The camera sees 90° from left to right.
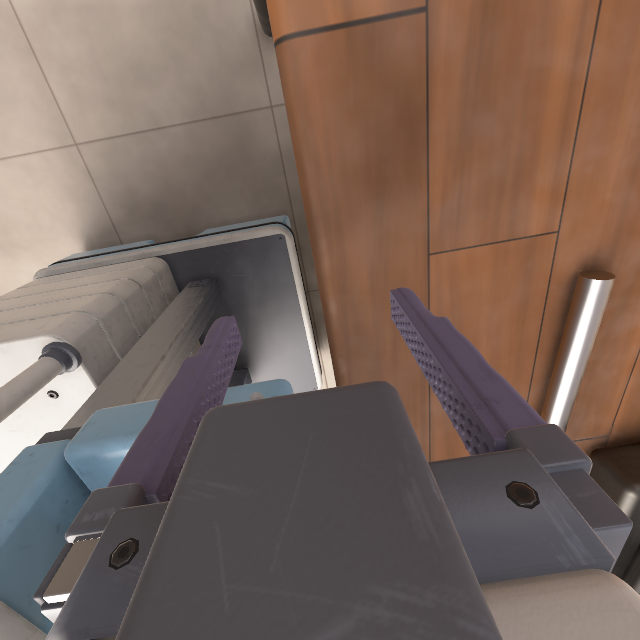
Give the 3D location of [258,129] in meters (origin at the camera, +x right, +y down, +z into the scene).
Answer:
(-0.171, -0.530, 0.885)

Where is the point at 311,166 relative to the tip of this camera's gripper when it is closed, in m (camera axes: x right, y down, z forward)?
(-0.002, -0.091, 0.024)

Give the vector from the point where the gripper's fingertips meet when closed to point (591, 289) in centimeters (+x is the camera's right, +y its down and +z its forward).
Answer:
(19.3, -2.0, 5.4)

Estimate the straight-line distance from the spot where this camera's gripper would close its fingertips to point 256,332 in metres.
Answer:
0.78

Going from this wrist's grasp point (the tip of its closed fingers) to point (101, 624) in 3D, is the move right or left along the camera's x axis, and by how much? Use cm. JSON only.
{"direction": "left", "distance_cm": 2.8}

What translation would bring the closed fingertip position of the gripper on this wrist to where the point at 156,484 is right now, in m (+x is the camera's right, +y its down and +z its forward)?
(-0.037, 0.042, -0.090)

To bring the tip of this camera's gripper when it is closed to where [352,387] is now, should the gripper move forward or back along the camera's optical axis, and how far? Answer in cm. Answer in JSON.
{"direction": "back", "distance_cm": 11.9}

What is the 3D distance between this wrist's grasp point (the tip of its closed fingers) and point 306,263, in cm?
92.2

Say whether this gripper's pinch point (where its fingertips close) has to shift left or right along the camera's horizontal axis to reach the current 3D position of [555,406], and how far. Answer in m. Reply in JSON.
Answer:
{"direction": "right", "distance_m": 0.206}

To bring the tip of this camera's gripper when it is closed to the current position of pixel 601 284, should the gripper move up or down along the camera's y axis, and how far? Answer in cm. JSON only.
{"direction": "up", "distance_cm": 2.3}

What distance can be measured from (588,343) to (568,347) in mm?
13

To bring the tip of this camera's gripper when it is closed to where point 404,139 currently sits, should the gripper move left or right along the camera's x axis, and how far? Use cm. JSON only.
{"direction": "right", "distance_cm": 5.3}

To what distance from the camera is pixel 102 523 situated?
68 mm

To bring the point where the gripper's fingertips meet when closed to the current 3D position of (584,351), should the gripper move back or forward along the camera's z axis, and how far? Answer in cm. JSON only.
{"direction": "forward", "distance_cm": 7.5}

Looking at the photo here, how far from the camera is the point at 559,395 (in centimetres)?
26.8

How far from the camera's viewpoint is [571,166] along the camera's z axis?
0.20 meters

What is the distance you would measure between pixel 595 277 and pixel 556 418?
0.424ft

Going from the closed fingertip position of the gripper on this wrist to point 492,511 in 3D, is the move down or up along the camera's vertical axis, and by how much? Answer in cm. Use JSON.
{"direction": "down", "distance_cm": 3.2}

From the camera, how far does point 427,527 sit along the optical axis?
3.0 cm
